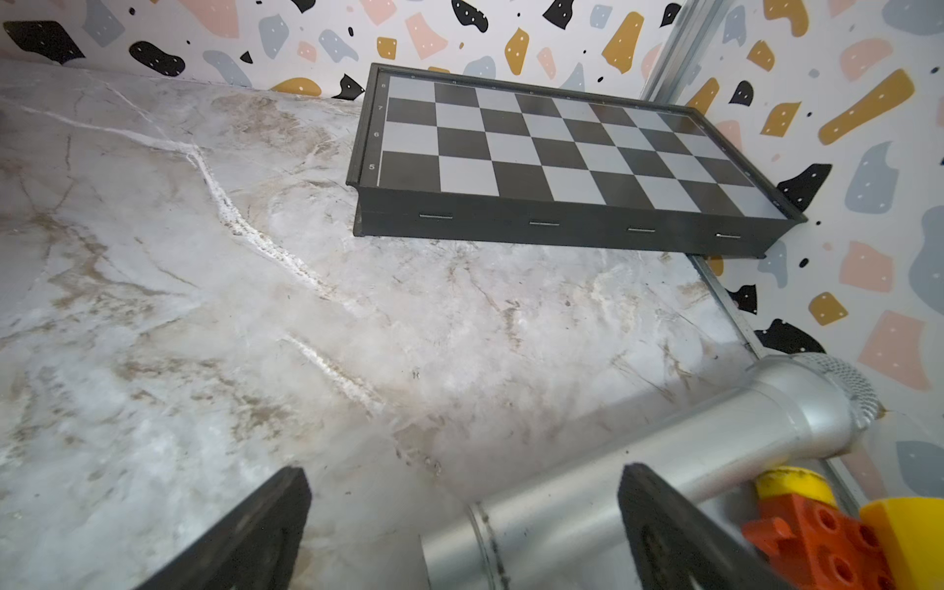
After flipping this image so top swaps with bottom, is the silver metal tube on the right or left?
right
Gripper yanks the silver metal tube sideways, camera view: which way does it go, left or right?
left
